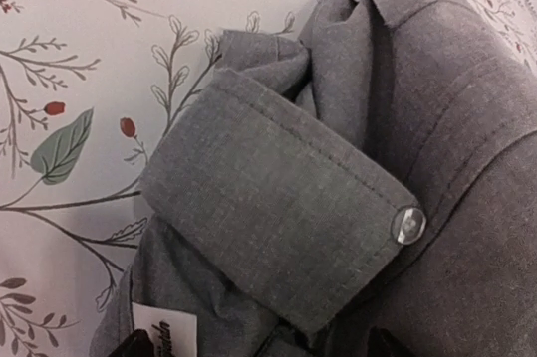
Which direction, right or left, would a robot push the button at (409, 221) to get it to the grey cloth at (275, 190)?
=> Left
Down or up — which way should the gripper shift in the frame to approach the grey cloth at (275, 190)?
=> Up
If we drive the gripper forward 30 mm, do the fingertips go past the point where they'd be even with the button?
=> Yep
